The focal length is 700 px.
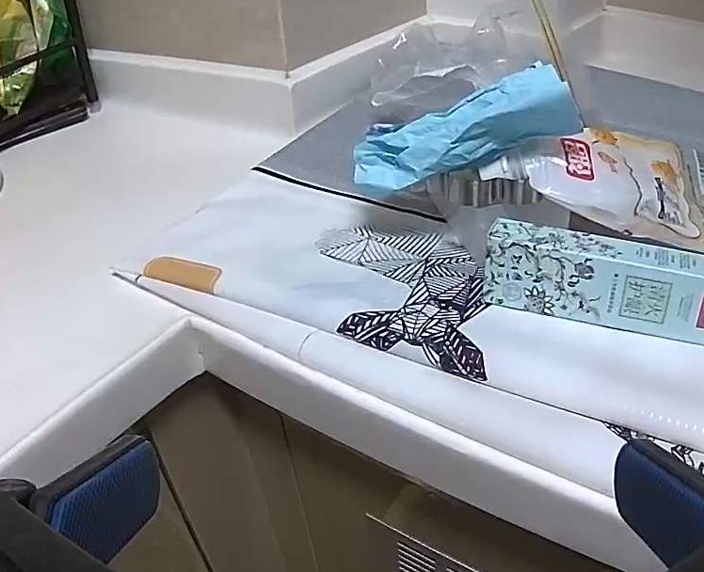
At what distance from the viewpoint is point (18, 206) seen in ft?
1.872

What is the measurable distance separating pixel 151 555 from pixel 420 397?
0.249 meters

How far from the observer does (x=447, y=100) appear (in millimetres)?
438

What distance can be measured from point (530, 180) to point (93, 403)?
0.899 feet

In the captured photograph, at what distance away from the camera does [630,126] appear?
1.806 ft

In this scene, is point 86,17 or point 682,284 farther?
point 86,17

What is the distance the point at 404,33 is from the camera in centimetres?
68.1

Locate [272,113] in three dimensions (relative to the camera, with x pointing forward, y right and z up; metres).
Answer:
(0.606, -0.071, 0.153)

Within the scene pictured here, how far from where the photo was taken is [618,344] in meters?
0.339

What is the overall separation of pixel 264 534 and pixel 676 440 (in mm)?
374

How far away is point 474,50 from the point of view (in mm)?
428

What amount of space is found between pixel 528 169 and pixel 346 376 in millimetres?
158

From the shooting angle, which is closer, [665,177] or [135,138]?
[665,177]

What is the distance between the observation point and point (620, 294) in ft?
1.124

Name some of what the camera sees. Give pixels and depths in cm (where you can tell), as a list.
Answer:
- pale green carton [624,292]: 34.1 cm
- white snack bag [652,193]: 38.5 cm
- crumpled blue glove [464,127]: 37.8 cm
- clear zip bag [483,52]

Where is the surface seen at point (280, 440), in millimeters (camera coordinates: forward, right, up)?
(463, -48, -104)

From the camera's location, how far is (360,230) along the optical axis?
1.490 ft

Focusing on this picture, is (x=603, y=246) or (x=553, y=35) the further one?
(x=553, y=35)
